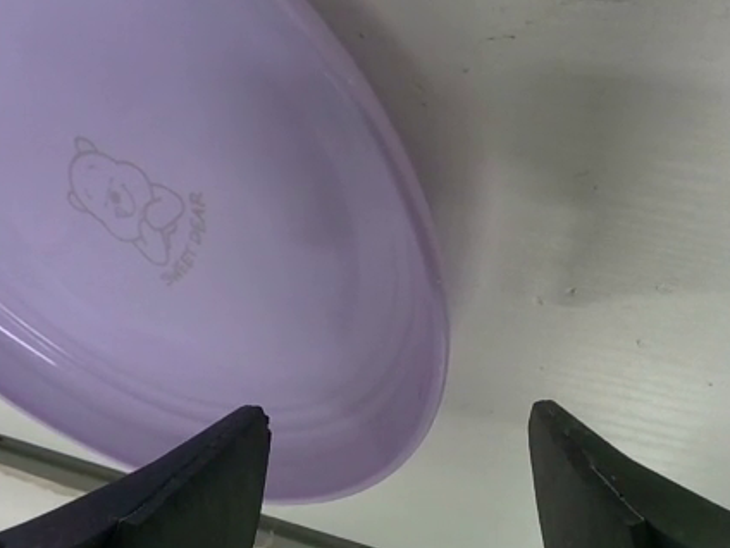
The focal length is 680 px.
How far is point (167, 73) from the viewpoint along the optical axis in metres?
0.16

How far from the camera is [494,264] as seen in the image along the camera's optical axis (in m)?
0.16

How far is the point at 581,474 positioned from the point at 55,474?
1.067 feet

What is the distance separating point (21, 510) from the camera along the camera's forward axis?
39.7 cm

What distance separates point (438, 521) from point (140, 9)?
187 mm

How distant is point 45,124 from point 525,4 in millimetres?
130

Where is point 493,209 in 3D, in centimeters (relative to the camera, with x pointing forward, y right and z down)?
(15.0, 2.8, -1.4)

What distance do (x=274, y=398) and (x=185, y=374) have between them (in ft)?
0.11

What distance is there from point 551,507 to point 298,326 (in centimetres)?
10.2

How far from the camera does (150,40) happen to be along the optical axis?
6.21 inches

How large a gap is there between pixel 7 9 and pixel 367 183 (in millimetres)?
92

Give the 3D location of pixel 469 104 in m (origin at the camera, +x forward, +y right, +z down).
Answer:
(0.137, 0.021, -0.034)

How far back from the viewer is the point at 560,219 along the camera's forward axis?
0.476 ft

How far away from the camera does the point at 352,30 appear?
13.8 cm

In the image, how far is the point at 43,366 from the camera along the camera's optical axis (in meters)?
0.26

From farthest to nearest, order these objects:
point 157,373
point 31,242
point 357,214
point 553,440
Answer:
point 157,373, point 31,242, point 357,214, point 553,440

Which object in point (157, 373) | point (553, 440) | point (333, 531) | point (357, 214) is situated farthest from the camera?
point (333, 531)

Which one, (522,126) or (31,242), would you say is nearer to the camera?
(522,126)

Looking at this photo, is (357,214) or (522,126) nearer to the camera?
(522,126)

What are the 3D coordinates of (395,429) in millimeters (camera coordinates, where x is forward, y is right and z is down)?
(196, 9, 45)

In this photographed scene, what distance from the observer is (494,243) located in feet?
0.51

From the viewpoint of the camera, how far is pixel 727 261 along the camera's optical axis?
0.444ft

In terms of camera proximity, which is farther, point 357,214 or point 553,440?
point 357,214
